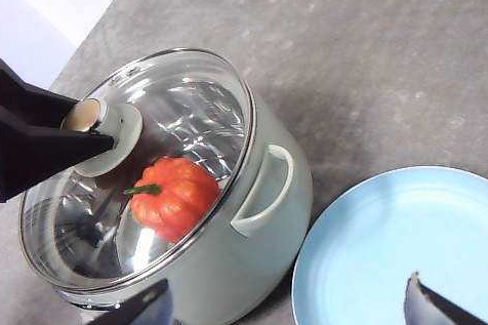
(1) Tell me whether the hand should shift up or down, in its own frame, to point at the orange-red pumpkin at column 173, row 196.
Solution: down
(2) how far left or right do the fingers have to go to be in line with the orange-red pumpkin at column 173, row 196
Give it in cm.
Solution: 10.2 left
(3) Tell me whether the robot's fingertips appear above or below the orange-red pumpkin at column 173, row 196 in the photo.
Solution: below
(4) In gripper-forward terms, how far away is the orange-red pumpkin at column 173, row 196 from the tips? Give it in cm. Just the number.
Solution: 26.8
